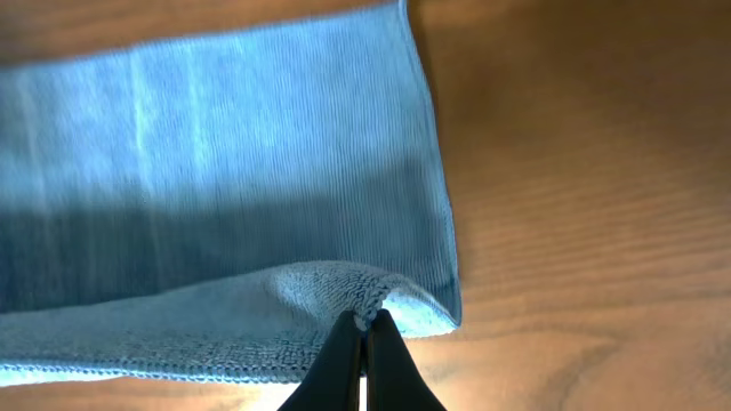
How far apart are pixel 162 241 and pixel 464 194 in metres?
0.176

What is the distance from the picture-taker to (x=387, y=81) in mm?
202

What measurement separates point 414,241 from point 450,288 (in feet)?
0.104

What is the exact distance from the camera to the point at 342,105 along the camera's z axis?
0.205 metres

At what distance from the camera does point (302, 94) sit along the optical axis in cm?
20.7

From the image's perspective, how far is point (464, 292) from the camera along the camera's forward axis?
0.658 ft

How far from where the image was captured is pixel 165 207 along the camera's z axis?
217 mm

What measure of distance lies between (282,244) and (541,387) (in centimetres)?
16.0

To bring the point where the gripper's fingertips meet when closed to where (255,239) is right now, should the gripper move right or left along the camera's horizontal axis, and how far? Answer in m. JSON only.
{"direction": "left", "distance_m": 0.061}

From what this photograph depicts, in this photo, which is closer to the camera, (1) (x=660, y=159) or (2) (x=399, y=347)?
(2) (x=399, y=347)

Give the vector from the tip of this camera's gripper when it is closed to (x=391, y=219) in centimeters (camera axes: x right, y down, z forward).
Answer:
(1.6, -2.6, 10.8)

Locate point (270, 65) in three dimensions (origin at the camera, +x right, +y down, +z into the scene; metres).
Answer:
(-0.052, -0.078, 0.209)

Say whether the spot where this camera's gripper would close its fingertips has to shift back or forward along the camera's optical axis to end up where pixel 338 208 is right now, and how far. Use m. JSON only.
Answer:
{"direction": "forward", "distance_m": 0.111}

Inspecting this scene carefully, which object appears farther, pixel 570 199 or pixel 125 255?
pixel 125 255

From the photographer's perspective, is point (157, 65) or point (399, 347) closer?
point (399, 347)

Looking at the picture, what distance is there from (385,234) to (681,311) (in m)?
0.157

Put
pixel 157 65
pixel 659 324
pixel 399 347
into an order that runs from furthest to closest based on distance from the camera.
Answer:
pixel 157 65, pixel 659 324, pixel 399 347

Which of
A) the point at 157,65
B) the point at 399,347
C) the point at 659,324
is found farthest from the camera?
the point at 157,65

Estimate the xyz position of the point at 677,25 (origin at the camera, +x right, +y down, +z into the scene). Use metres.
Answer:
(0.163, -0.092, 0.189)

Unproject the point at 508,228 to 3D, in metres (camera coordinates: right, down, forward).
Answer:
(0.079, 0.013, 0.198)

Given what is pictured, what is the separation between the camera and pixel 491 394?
19.9cm

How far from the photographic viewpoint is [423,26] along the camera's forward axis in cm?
20.3

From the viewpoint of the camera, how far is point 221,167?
0.697 ft

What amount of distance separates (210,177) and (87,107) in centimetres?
9.1

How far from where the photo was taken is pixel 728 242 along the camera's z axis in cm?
18.7

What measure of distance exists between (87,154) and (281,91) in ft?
0.415

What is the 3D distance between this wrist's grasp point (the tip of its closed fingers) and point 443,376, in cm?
13.0
